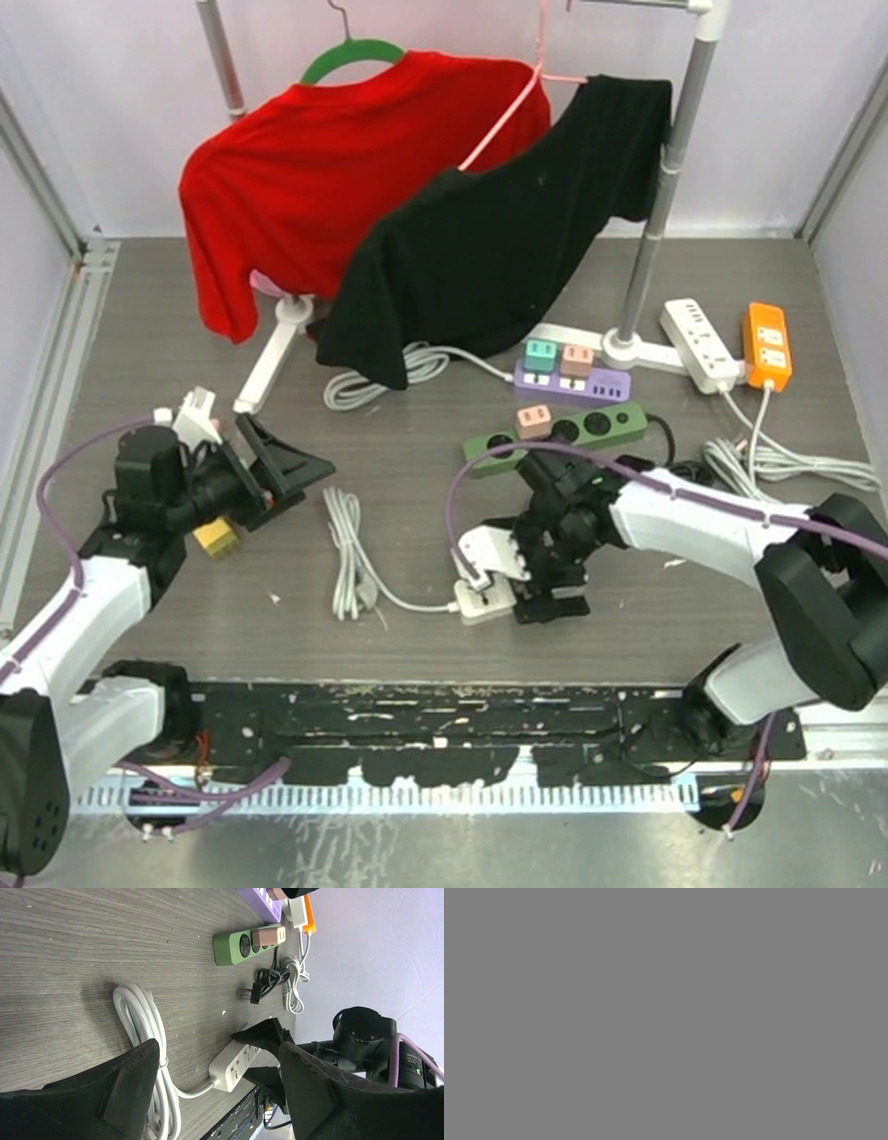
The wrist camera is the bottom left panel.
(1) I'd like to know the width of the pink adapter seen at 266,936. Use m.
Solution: The pink adapter seen at 266,936 is approximately 0.027 m in width.
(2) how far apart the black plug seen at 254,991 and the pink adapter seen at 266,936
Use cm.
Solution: The real-world distance between the black plug seen at 254,991 and the pink adapter seen at 266,936 is approximately 9.5 cm.
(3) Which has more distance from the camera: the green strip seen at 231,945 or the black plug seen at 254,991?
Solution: Given the black plug seen at 254,991 and the green strip seen at 231,945, the farther one from the lens is the black plug.
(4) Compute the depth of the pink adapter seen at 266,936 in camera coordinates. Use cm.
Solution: The camera is separated from the pink adapter seen at 266,936 by 36.3 cm.
